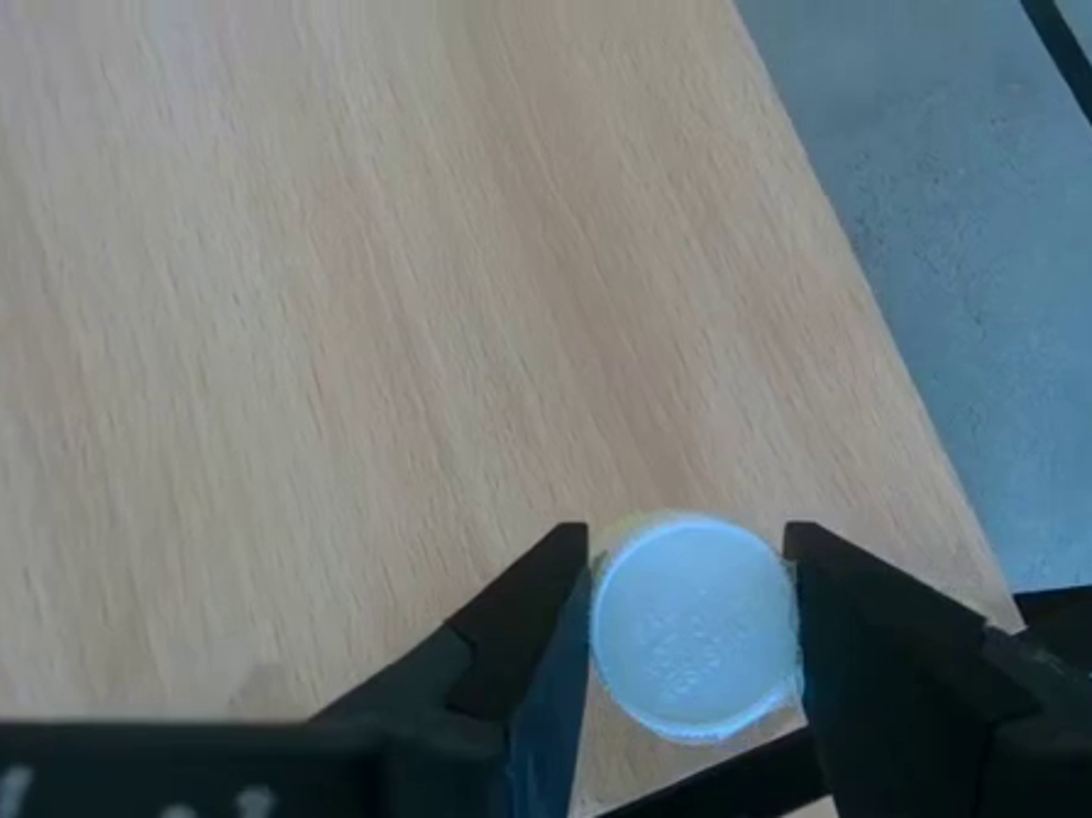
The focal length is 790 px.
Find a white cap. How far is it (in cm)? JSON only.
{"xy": [695, 594], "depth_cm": 9.5}
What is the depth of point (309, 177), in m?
0.174
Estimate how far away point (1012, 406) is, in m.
1.257
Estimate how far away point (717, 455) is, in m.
0.170
